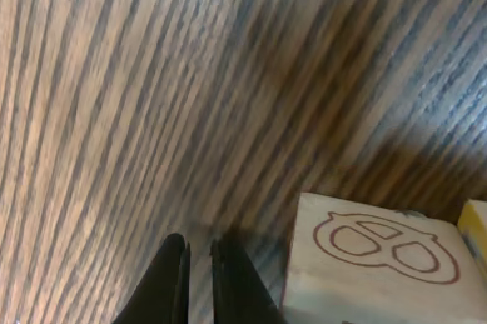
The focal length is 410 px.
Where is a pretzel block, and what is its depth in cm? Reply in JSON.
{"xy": [384, 277], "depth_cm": 6.1}
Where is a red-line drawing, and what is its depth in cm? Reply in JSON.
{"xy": [387, 237], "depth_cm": 7.1}
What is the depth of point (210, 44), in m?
0.084
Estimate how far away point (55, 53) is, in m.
0.097
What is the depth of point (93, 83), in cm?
9.6
